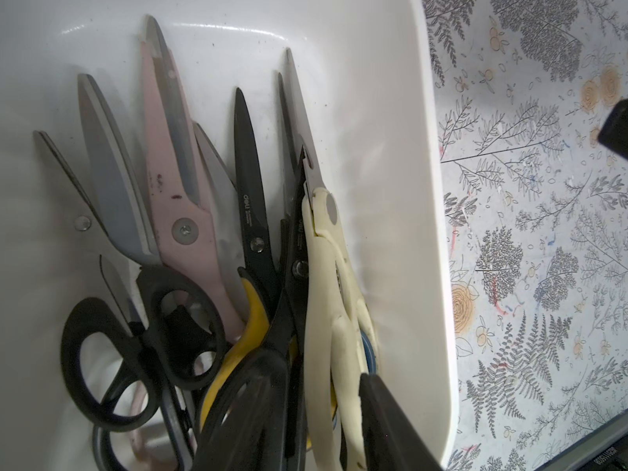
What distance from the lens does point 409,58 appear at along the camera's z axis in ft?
0.371

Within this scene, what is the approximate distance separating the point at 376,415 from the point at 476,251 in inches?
7.64

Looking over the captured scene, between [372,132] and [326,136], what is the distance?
0.094 feet

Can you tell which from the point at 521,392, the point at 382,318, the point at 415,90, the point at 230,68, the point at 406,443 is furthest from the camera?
the point at 521,392

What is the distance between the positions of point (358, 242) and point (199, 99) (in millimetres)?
114

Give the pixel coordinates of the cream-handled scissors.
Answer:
(332, 293)

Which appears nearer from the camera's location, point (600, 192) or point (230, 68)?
point (230, 68)

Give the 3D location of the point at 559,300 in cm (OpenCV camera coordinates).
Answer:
(25.3, 6.2, 27.4)

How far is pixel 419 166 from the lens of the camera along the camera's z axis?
0.396 ft

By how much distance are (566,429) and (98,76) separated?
0.497 m

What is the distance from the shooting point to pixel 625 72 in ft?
0.965

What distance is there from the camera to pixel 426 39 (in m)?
0.107

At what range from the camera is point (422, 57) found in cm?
10.9

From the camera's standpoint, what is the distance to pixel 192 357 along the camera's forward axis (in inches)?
4.62

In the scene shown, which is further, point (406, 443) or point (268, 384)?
point (268, 384)

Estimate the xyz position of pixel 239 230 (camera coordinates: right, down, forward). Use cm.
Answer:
(-3.8, -0.2, 13.6)

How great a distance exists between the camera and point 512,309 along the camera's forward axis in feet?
0.805

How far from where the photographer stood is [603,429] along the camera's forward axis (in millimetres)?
327
